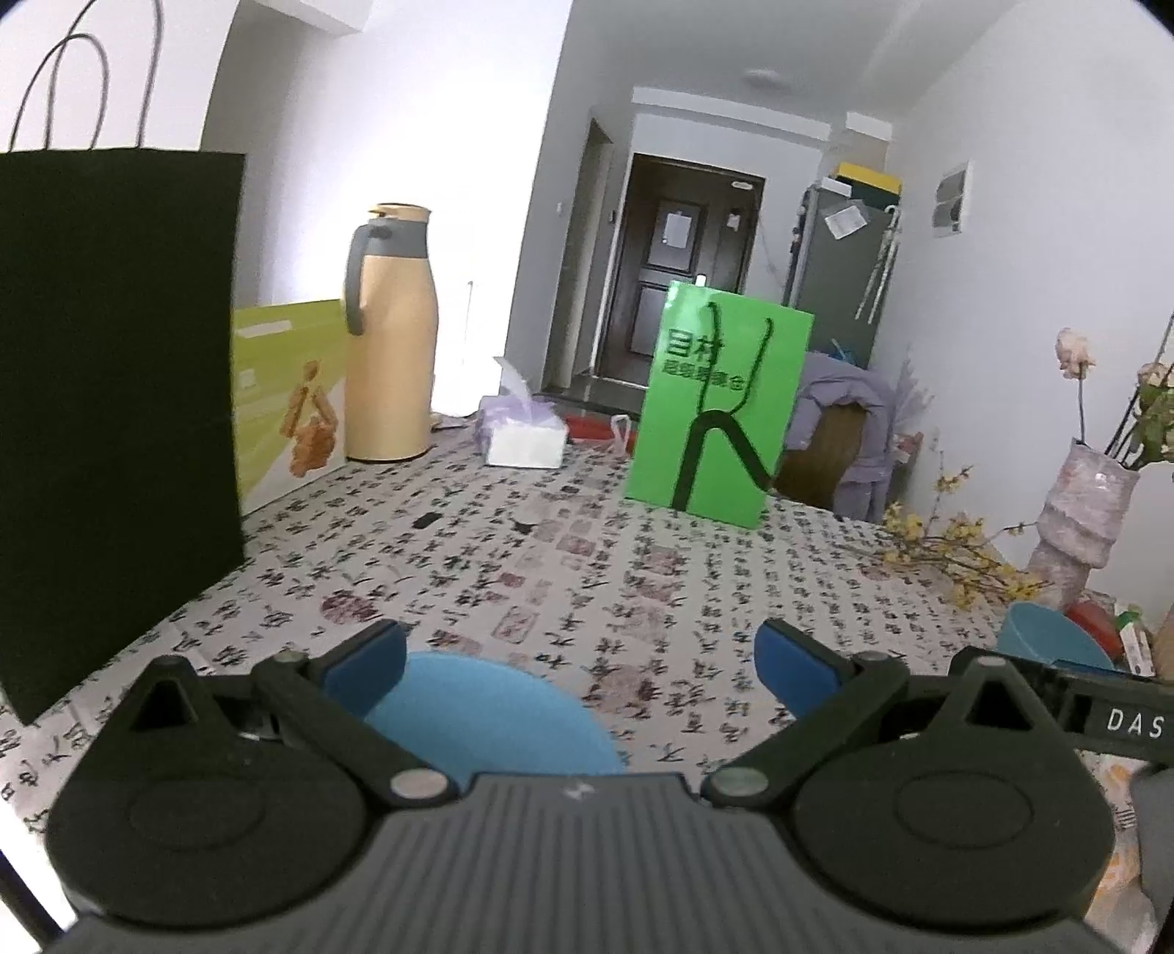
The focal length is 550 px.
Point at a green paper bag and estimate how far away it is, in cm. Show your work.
Pixel: (727, 362)
Endpoints: (692, 514), (742, 296)
Size in pixels = sqrt((742 - 692)**2 + (514 - 296)**2) = 224 px
Physical size ~ 28.4 cm
Depth = focal length * physical size / size in pixels = 550 * 28.4 / 224 = 69.7 cm
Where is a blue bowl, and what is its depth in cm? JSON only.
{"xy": [1037, 634], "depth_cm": 43.9}
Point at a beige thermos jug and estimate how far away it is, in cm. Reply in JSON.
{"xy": [389, 293], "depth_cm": 60.5}
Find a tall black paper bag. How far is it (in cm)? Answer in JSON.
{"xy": [119, 518], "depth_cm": 27.8}
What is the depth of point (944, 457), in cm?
177.8
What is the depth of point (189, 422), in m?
0.329
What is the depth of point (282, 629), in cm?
36.8
